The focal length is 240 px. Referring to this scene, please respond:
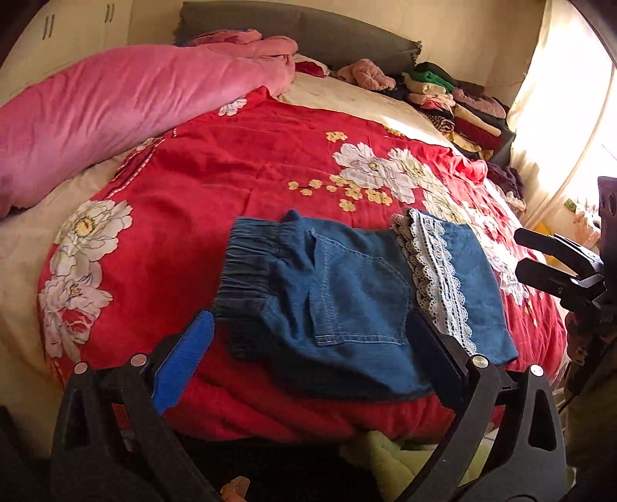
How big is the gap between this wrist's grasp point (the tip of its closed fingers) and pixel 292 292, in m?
0.023

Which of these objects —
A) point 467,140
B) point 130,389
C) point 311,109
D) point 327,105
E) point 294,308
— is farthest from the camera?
point 467,140

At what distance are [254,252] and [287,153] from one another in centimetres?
24.6

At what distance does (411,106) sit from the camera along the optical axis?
4.692 ft

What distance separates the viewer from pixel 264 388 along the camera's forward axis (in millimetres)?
140

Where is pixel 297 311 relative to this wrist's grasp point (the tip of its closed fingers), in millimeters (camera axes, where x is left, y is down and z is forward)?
(7, 7, 19)

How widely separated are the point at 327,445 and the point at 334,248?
0.178 meters

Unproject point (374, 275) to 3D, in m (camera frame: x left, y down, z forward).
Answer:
(-0.065, 0.028, 0.226)

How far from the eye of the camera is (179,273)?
0.189 m

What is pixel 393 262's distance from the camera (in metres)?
0.244

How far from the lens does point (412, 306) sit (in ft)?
0.707

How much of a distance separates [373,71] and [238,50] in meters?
1.021

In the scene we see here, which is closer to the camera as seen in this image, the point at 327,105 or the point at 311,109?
the point at 311,109

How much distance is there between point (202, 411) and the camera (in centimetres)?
11.4

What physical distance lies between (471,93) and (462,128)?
37.4 centimetres

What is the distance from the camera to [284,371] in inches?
5.66

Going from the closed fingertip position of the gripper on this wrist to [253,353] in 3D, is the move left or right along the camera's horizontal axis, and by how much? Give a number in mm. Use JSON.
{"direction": "left", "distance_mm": 37}

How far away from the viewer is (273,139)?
357mm

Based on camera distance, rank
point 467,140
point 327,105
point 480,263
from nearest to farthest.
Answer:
point 480,263
point 327,105
point 467,140

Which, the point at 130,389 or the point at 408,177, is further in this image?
the point at 408,177

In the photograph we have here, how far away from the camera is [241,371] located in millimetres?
144

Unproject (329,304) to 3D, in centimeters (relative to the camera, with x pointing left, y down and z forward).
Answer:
(-1.7, 4.5, 18.2)

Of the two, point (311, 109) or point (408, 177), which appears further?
point (311, 109)

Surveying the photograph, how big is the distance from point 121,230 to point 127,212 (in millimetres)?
31

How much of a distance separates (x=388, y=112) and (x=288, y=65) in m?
0.686

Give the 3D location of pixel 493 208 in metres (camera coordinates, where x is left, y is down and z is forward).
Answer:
(-0.499, -0.103, 0.489)

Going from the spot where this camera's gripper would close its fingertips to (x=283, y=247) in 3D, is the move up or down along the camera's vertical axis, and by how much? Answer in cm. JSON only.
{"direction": "up", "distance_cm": 3.4}
